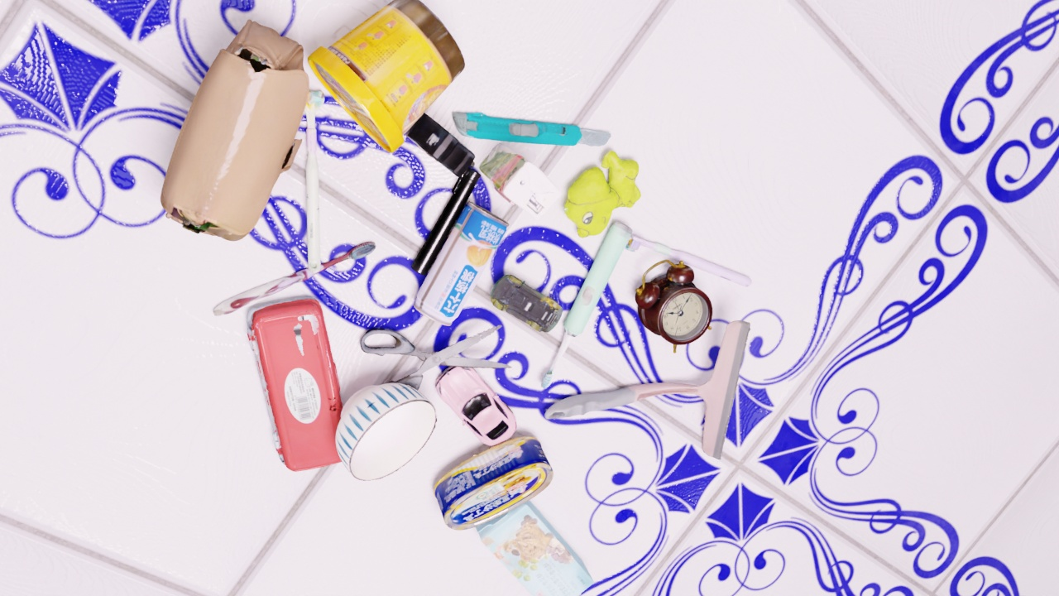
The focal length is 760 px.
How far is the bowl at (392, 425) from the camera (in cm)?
85.4
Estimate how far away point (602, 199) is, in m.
0.87
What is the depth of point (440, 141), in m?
0.79
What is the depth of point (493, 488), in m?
0.92
